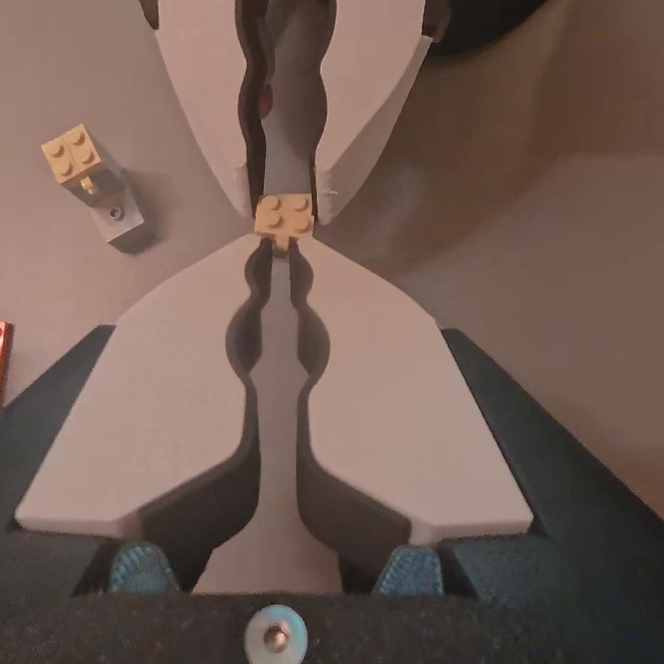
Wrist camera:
less depth (the point at (x=102, y=303) vs the point at (x=614, y=617)) ... the point at (x=614, y=617)
camera depth of the point at (x=375, y=243) ... 0.198 meters
deeper of the point at (x=108, y=468) and the point at (x=631, y=318) ... the point at (x=631, y=318)
